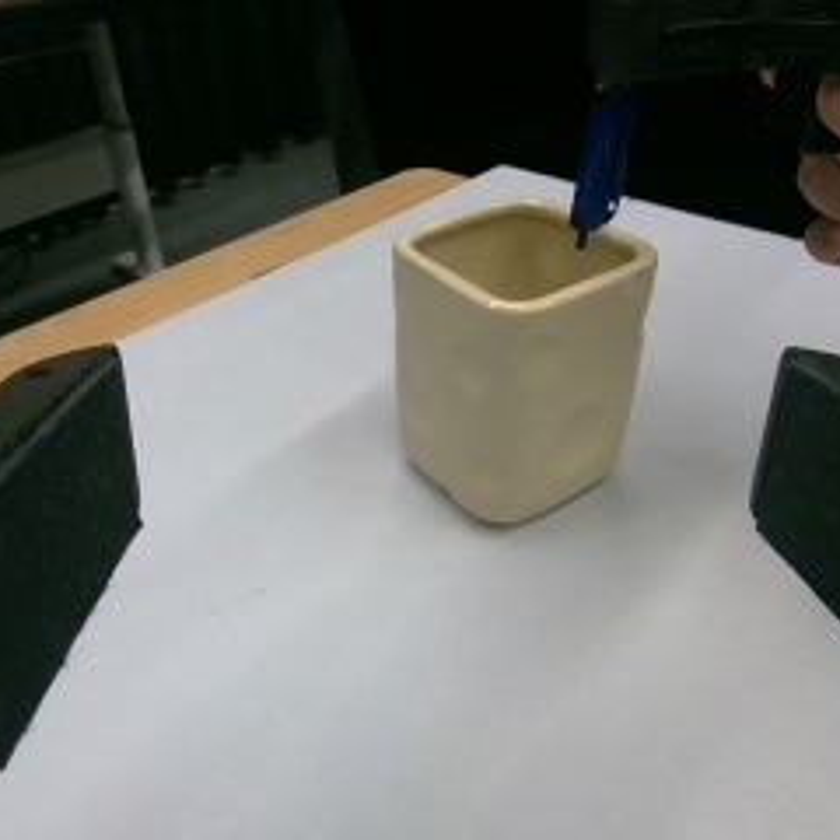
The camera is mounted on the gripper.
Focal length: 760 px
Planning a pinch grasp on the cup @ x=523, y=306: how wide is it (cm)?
~9.5 centimeters
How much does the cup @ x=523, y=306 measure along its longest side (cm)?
~13.5 centimeters
